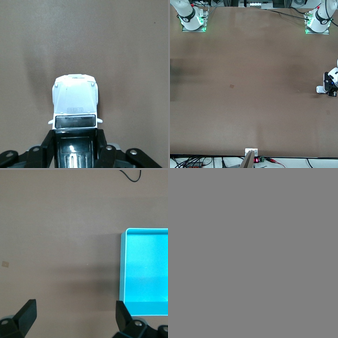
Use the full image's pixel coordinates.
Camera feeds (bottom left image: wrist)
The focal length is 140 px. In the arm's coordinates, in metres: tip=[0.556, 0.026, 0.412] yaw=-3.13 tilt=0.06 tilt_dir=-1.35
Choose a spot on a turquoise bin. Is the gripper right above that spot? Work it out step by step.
Turquoise bin: at (123, 268)
Spot straight below the gripper: (84, 263)
Error right in the image ≈ 0.150 m
Error up in the image ≈ -0.014 m
Image right, in the arm's axes = (cos(yaw), sin(yaw)) = (cos(-3.13), sin(-3.13)) = (-1.000, -0.012)
Image up, in the arm's axes = (-sin(yaw), cos(yaw)) = (0.012, -1.000)
Move = error right · image right + error up · image up = 0.150 · (-1.000, -0.012) + (-0.014) · (0.012, -1.000) = (-0.150, 0.012) m
New position = tip + move = (0.556, 0.026) + (-0.150, 0.012) = (0.406, 0.038) m
Length of the move = √((-0.150)² + 0.012²) = 0.150 m
Lined up (within 0.02 m)? 0.150 ≥ 0.02, so no
